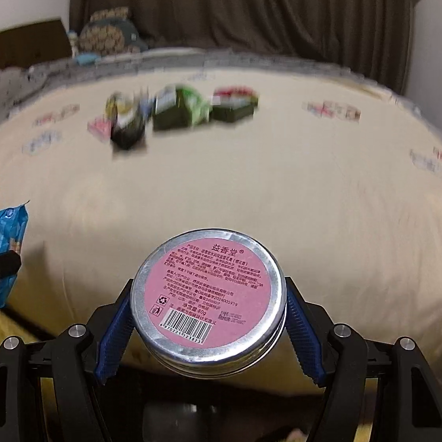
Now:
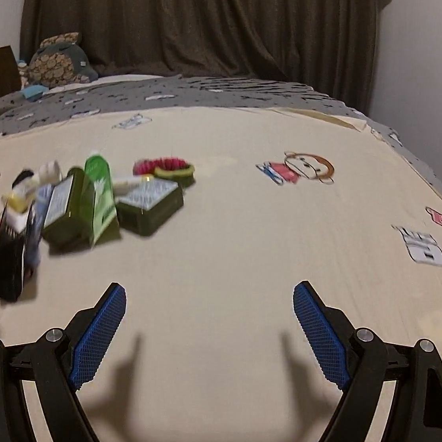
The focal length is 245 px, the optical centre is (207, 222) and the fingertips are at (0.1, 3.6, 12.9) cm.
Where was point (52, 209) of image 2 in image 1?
[160, 105]
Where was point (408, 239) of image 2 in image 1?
[416, 160]
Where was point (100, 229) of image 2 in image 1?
[196, 120]
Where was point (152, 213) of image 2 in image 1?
[236, 112]
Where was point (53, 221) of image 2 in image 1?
[164, 110]
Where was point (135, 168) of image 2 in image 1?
[215, 92]
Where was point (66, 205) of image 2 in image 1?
[175, 101]
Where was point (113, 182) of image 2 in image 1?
[202, 97]
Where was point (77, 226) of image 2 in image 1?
[182, 113]
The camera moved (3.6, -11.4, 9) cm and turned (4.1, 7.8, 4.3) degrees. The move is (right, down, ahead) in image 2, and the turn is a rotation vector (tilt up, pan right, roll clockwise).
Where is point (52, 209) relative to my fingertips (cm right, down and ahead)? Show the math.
In image 1: (160, 105)
Lens distortion: too large to triangulate
Depth ≈ 19.7 cm
Right of the camera ≈ -14.7 cm
Down from the camera ≈ -1.2 cm
From the fingertips = (right, down, depth) - fingertips = (-14.7, -1.2, 19.7) - (0.1, 3.6, 12.9) = (-14.8, -4.8, 6.8) cm
Between the fingers? no
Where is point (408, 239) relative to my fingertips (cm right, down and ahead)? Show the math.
In image 1: (416, 160)
Lens distortion: too large to triangulate
Depth ≈ 20.3 cm
Right of the camera ≈ 22.4 cm
Down from the camera ≈ 1.9 cm
From the fingertips = (right, down, depth) - fingertips = (22.4, 1.9, 20.3) - (0.1, 3.6, 12.9) = (22.3, -1.7, 7.4) cm
Between the fingers? no
